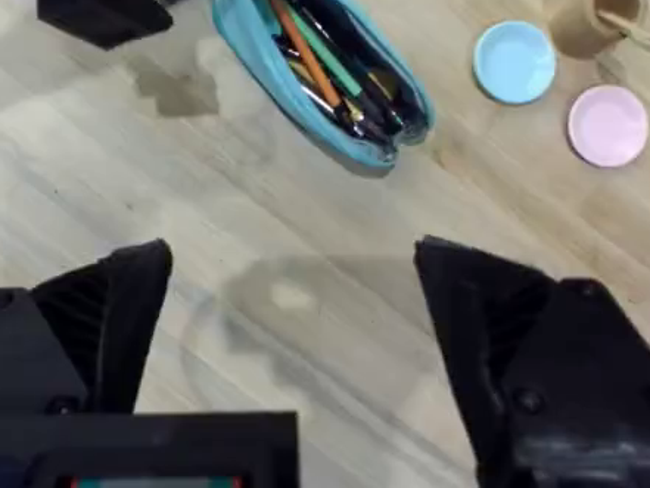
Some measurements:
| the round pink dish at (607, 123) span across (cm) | 8.0 |
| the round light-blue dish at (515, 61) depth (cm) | 51.8 |
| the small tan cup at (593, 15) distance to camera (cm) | 47.4 |
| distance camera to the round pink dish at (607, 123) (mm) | 522 |
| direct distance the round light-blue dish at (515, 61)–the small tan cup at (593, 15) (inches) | 2.9 |
